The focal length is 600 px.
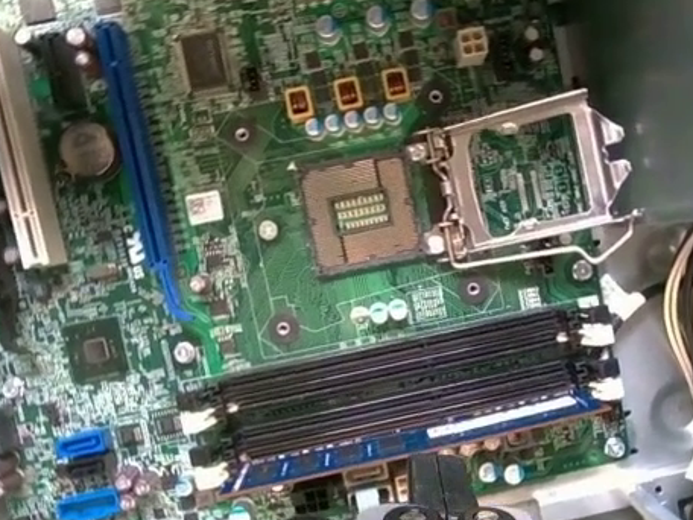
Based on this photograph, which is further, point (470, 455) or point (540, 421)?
point (470, 455)

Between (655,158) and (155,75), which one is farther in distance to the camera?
(155,75)

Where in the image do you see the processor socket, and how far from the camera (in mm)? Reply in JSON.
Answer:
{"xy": [365, 213], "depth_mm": 230}

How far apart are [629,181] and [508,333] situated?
7.0 cm

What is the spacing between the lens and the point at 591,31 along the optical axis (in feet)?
0.708

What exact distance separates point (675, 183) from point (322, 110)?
12.6 cm

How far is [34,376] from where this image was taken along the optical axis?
0.237m

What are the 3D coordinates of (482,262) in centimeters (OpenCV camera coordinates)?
(5.1, 0.1, 22.0)

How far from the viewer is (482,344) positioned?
22.4 centimetres

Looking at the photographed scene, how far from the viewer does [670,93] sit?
0.555ft

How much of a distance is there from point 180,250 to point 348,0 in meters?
0.114

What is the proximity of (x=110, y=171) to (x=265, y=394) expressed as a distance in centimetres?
10.1

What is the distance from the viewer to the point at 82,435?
8.99 inches

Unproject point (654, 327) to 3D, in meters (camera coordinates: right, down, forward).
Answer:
(0.127, 0.028, 0.236)

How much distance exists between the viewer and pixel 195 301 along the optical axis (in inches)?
9.21

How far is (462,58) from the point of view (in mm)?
219

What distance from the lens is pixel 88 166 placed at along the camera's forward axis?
0.752ft
